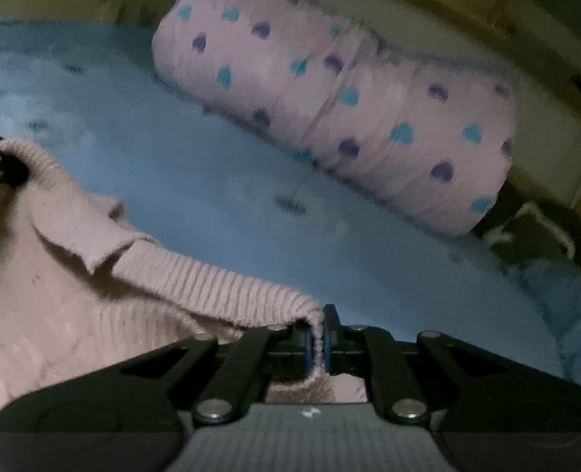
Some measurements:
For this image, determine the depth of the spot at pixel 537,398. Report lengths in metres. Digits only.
0.047
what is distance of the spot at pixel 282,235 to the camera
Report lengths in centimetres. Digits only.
37.8
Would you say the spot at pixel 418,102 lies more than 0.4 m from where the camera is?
Yep
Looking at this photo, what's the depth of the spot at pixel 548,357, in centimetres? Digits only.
38.3
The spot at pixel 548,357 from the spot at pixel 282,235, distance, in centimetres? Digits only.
45.7
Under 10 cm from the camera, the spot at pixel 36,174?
Nope
